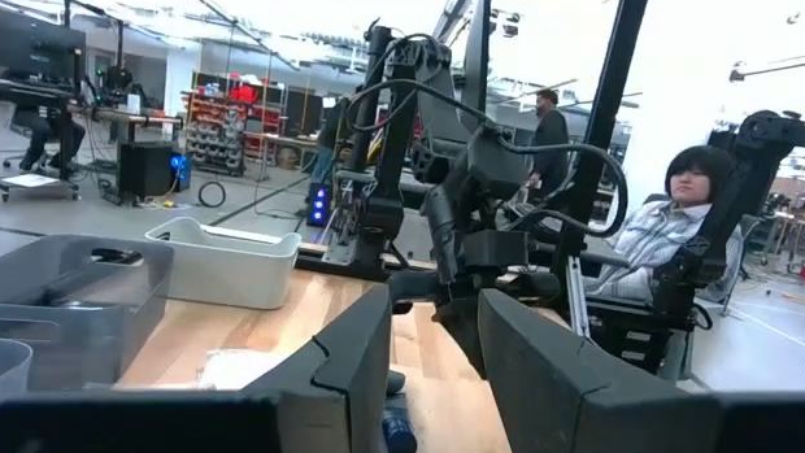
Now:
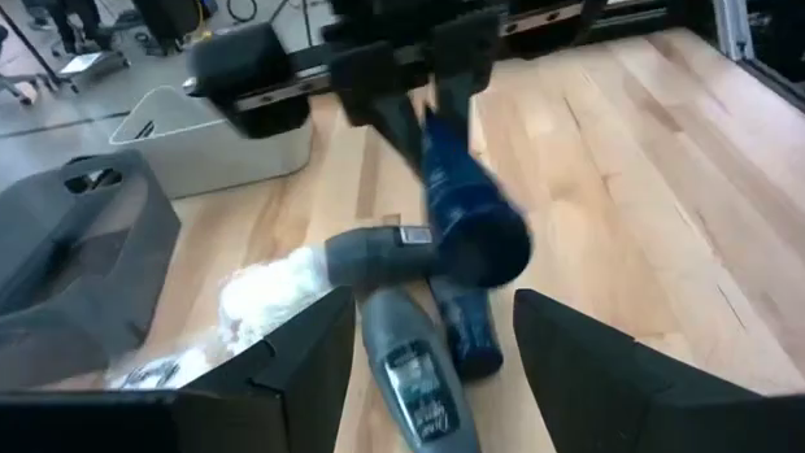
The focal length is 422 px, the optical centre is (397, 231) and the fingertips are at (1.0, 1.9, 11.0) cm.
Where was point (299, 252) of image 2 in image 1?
[269, 354]
